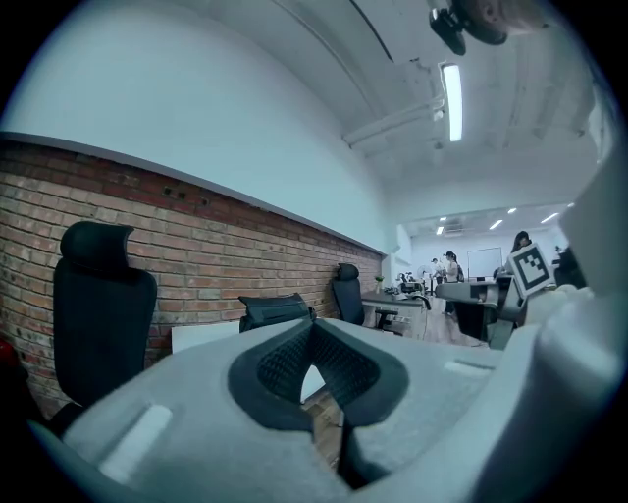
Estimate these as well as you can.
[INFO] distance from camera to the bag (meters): 0.55
